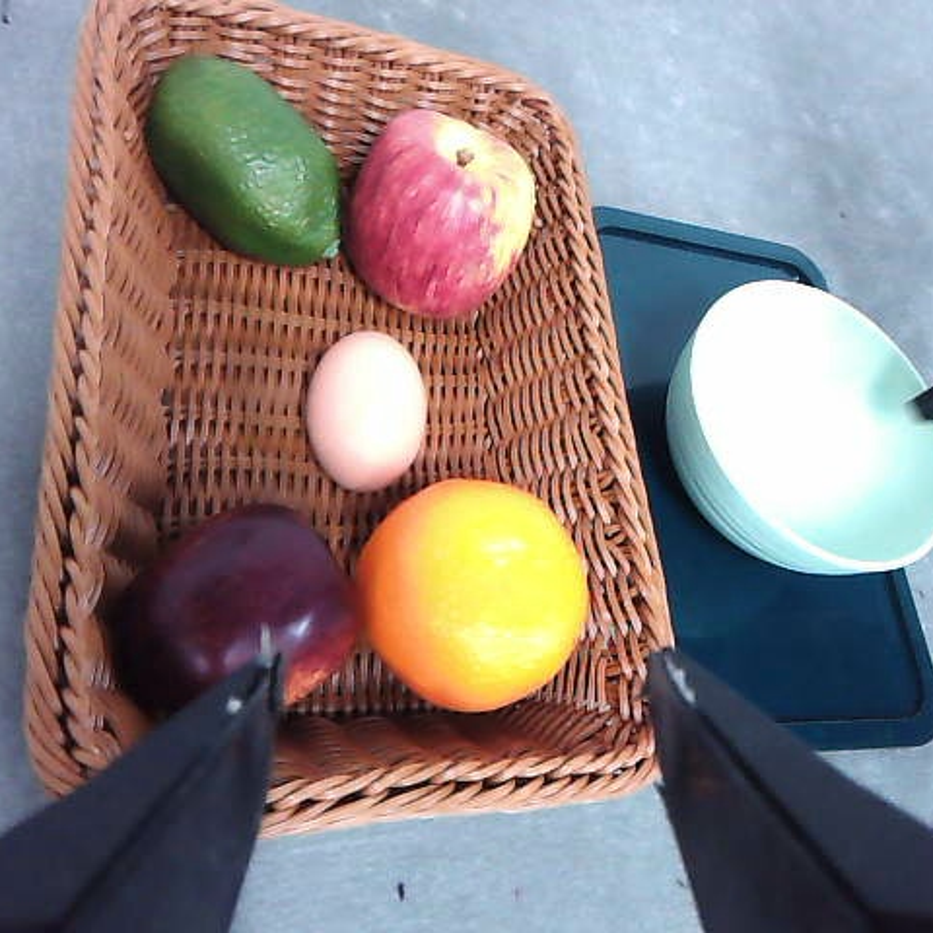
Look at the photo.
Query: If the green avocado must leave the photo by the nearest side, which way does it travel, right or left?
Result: Left
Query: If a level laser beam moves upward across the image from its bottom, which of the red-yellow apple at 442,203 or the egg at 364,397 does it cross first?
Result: The egg
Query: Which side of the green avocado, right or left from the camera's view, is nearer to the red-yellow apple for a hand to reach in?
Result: Right
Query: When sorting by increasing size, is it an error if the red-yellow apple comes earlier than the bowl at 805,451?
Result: No
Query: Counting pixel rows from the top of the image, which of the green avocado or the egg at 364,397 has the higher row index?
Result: The egg
